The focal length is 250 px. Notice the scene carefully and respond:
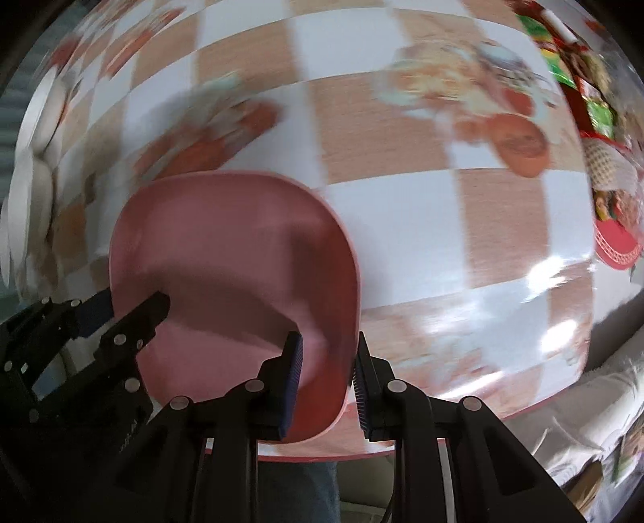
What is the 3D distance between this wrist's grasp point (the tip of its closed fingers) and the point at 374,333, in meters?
0.027

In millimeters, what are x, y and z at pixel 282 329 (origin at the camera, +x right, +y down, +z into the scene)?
(-21, 28, 120)

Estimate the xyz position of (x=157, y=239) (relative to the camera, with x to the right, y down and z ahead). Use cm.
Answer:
(-9.0, -1.9, 10.9)

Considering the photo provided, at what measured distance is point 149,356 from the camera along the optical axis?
0.390 ft

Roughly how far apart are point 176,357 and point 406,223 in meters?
0.152

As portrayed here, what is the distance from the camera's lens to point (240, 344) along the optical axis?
4.85 inches

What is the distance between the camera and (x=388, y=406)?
67 mm

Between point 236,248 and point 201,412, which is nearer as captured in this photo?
point 201,412

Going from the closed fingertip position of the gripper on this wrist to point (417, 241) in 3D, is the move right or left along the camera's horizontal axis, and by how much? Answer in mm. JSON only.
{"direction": "right", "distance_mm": 47}

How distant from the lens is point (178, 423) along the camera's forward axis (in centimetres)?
5.3

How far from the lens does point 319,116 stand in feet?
0.349

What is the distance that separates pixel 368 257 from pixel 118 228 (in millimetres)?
140

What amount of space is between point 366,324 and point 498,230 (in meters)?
0.096

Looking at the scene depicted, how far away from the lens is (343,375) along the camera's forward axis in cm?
10.8

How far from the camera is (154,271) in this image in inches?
4.57

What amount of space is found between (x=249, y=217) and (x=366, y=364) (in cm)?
7.9

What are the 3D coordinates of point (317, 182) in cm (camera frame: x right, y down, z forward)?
(-0.4, -4.5, 11.5)

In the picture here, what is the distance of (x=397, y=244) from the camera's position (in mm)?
120

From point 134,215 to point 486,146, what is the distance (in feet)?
0.655

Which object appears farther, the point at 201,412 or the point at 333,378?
the point at 333,378

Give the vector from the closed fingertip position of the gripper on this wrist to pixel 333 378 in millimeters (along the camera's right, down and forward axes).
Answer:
(4, 15, -15)

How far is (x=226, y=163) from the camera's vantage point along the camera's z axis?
0.376ft

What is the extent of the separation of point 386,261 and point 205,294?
0.314 ft

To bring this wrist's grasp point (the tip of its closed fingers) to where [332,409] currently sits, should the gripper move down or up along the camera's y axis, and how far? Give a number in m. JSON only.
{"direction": "down", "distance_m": 0.031}

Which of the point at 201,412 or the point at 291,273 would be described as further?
the point at 291,273
